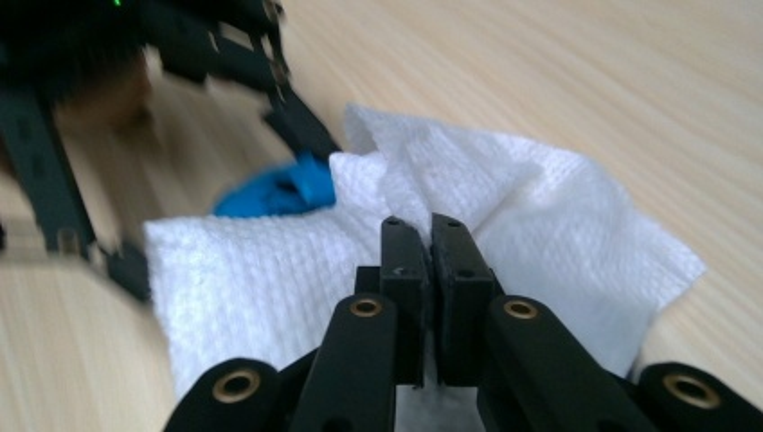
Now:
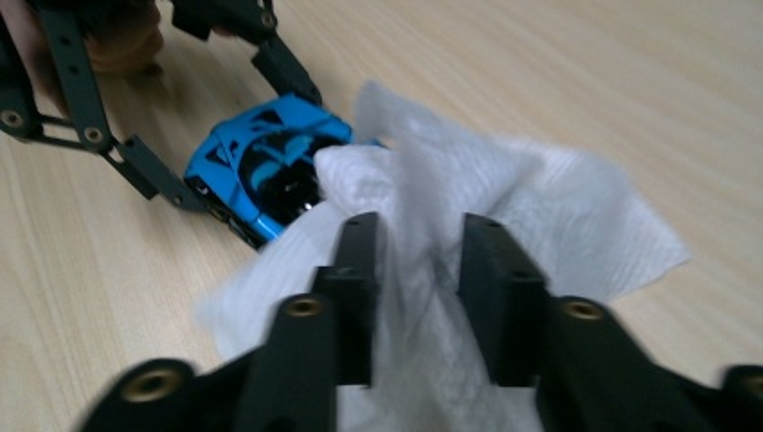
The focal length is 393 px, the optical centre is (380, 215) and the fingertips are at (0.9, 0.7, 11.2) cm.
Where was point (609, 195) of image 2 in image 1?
[700, 275]
